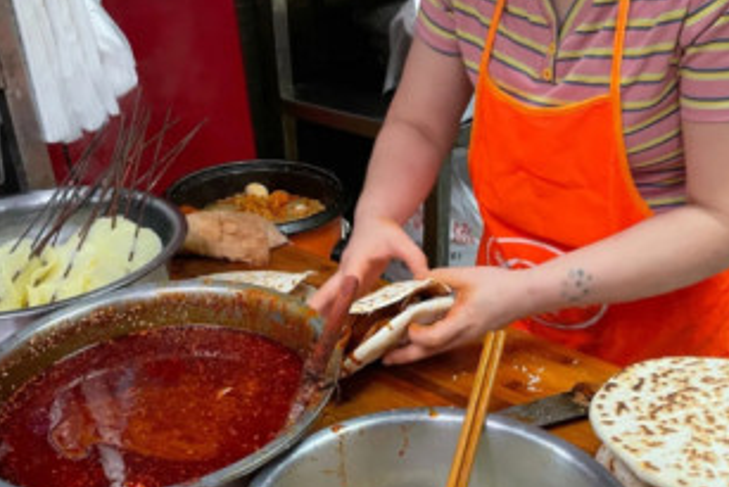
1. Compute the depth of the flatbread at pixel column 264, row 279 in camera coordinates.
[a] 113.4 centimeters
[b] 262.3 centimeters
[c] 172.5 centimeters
a
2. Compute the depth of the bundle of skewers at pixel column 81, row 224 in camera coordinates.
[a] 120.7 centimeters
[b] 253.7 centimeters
a
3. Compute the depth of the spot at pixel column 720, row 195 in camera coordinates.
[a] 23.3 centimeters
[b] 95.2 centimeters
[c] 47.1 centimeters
b
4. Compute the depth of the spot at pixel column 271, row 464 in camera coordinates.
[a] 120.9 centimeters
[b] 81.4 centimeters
b
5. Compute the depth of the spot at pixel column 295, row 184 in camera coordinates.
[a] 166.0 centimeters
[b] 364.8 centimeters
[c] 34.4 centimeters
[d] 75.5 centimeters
a
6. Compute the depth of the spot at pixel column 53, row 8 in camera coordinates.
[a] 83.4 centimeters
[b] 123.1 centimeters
b
